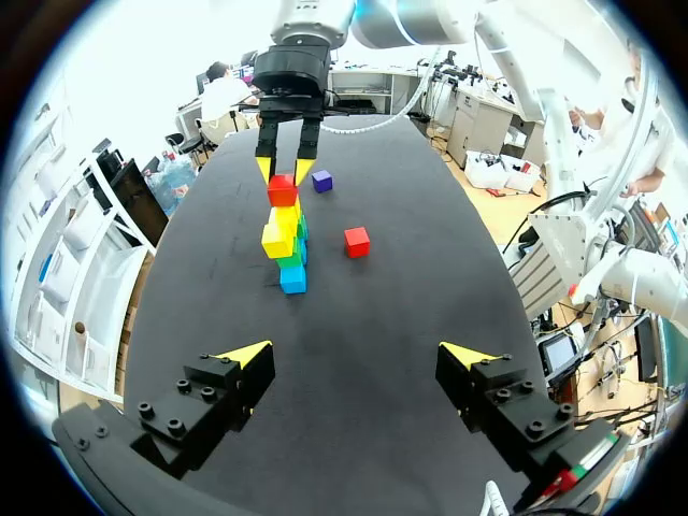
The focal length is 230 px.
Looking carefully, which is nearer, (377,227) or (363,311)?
(363,311)

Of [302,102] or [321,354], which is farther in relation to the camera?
[321,354]

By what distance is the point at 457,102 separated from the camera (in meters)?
1.569

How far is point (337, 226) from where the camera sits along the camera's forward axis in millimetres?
380

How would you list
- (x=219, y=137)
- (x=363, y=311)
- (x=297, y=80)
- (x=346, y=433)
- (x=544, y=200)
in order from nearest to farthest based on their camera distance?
(x=297, y=80) < (x=346, y=433) < (x=363, y=311) < (x=219, y=137) < (x=544, y=200)

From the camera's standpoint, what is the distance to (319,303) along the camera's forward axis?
0.991 feet

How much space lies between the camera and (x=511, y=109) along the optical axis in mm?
1287

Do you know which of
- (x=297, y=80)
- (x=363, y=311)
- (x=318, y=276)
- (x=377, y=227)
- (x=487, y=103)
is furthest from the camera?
(x=487, y=103)

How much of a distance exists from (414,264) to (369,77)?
2.931 meters

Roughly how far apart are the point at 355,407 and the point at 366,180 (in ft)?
1.364

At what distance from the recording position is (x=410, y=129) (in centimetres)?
63.1

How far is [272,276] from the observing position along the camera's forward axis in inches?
12.81

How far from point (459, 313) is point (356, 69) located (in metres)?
2.666

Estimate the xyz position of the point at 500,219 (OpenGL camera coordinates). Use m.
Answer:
(1.176, 0.351, -1.526)

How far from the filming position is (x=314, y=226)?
382mm

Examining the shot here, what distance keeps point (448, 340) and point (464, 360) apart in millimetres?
212

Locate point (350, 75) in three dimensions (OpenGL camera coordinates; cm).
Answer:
(-3.9, 231.6, -208.4)

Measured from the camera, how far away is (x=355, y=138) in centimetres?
58.0

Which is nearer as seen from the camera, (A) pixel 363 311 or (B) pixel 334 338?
(B) pixel 334 338

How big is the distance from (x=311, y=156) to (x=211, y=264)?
0.832 ft

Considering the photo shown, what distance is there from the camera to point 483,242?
1.189ft

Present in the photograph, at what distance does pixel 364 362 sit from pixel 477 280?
0.214m

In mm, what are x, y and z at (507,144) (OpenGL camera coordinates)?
(1630, 1261, -1744)
